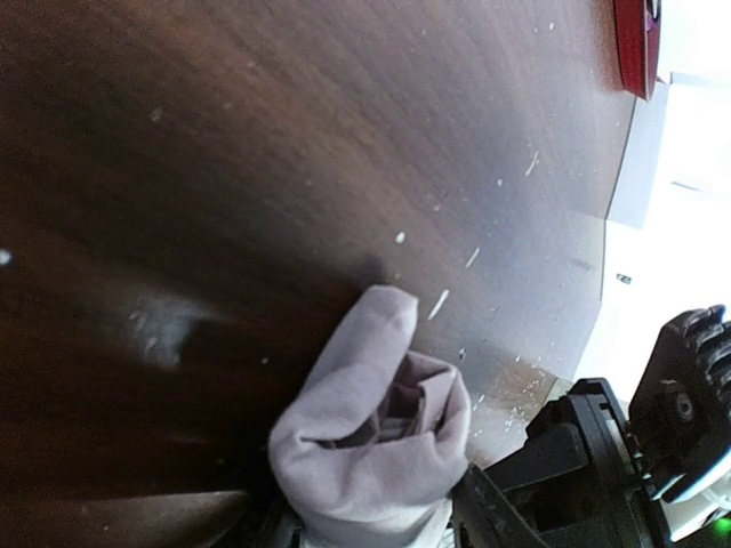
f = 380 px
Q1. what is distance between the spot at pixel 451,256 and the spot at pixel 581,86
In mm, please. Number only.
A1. 157

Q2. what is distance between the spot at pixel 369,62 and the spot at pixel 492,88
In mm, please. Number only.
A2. 57

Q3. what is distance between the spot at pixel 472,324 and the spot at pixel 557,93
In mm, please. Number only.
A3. 119

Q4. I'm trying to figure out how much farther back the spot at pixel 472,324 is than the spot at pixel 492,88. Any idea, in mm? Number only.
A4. 47

